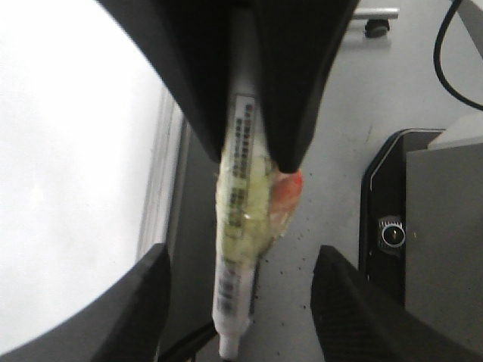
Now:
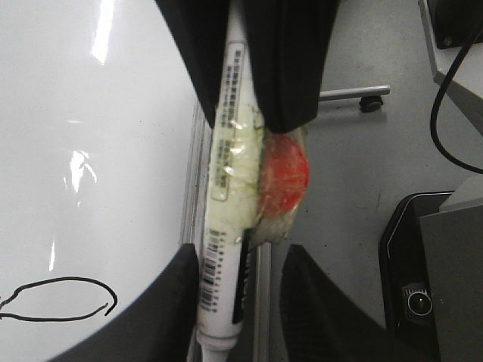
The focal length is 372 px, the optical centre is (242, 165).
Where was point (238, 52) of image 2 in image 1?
moved
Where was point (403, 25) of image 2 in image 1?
out of view
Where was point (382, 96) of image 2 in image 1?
[390, 20]
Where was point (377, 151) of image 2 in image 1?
[375, 82]
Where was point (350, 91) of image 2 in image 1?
[356, 12]
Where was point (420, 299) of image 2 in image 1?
[394, 231]
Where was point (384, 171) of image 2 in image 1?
[379, 103]
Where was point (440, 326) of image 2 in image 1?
[409, 257]
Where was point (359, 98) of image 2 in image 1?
[365, 21]
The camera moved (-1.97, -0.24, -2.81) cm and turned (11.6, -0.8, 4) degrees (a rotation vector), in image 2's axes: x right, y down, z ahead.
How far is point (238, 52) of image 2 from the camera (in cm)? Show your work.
In image 1: it moved, so can't triangulate
Estimated depth ≈ 10.2 cm
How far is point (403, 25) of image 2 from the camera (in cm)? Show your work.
In image 1: out of view, so can't triangulate
Estimated depth ≈ 125.4 cm
